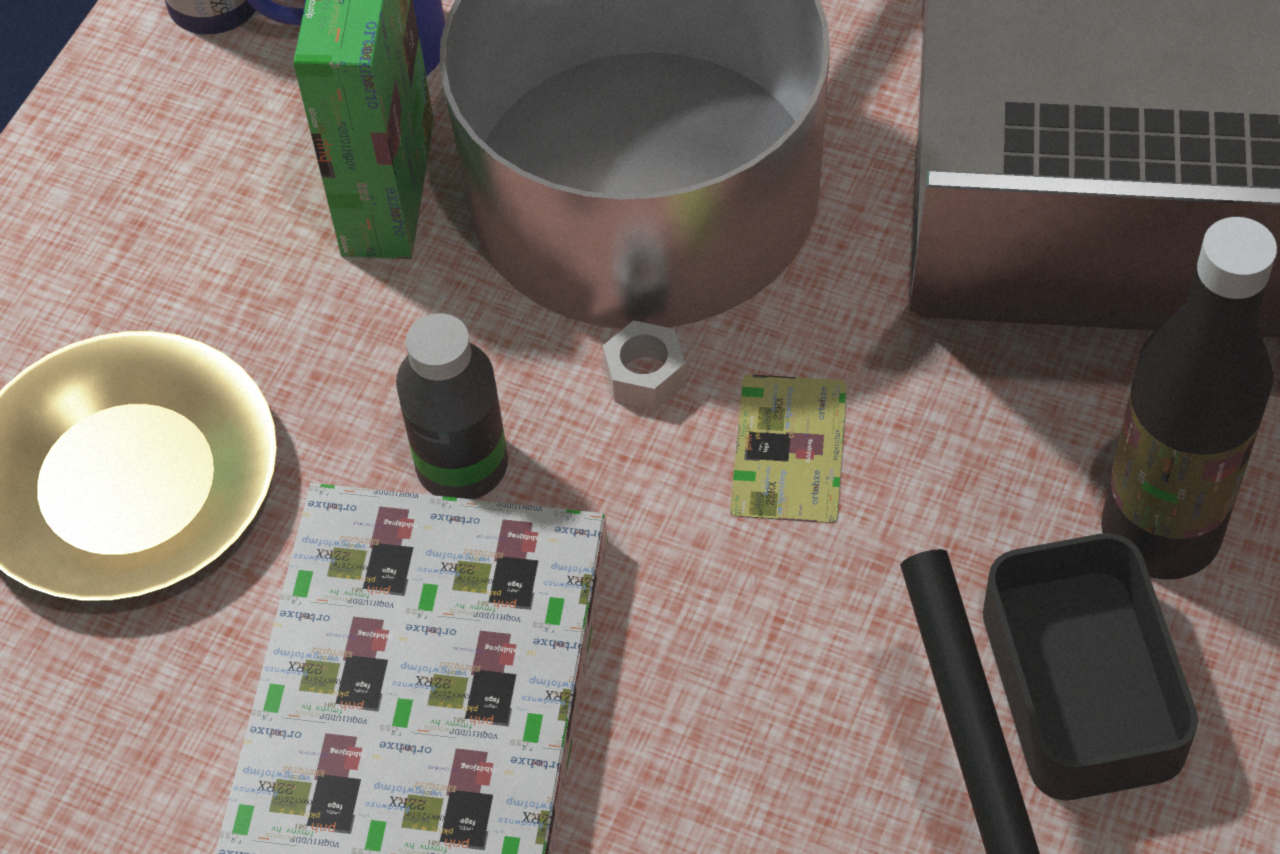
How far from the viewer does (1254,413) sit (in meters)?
1.06

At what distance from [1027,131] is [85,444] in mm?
534

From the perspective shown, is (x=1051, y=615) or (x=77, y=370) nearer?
(x=1051, y=615)

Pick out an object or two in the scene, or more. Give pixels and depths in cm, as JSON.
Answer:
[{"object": "bottle", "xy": [1195, 409], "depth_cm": 105.0}, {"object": "tray", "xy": [1088, 667], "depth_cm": 114.3}]

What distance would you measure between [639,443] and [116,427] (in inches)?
10.73

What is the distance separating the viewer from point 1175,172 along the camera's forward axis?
1.29 metres

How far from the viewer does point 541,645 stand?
3.724ft

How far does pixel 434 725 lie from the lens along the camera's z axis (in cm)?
111.5

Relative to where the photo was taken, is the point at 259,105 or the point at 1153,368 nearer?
the point at 1153,368

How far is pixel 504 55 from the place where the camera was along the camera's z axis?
1314 mm

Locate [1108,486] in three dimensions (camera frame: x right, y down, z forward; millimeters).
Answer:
(229, 29, 1169)

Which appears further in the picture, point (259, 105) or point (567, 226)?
point (259, 105)

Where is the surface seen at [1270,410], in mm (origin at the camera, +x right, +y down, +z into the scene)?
(322, -8, 1221)

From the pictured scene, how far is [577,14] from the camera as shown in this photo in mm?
1330

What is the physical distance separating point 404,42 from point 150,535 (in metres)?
0.29

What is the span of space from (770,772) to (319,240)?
0.40 metres

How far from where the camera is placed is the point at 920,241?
3.688 feet

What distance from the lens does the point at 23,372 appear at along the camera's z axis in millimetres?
1243
